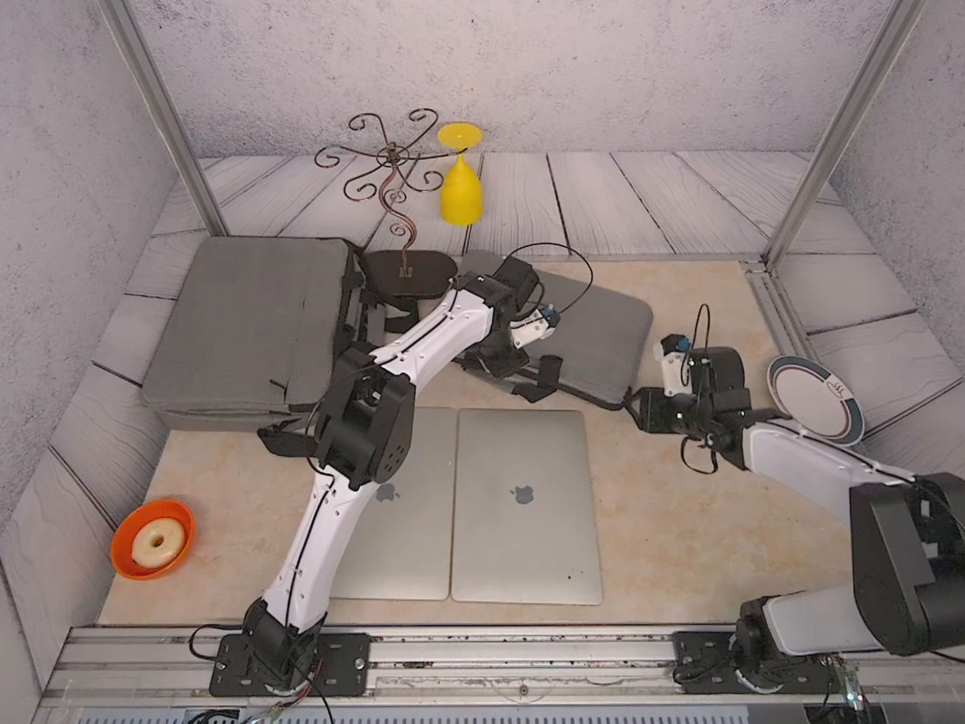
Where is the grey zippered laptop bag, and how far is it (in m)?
(256, 330), 1.014 m
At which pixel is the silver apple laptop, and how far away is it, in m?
(398, 544), 1.131 m
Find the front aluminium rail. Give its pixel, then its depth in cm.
(605, 664), 75.8 cm
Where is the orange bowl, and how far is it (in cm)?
(122, 537), 81.7 cm
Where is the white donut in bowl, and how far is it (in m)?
(156, 544), 0.817 m
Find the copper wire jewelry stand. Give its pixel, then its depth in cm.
(404, 272), 118.8 cm
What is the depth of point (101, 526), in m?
0.833
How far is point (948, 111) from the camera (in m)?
0.808
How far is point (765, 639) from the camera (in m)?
0.652
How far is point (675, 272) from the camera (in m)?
1.218
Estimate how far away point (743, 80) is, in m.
0.973
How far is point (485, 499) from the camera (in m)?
0.884
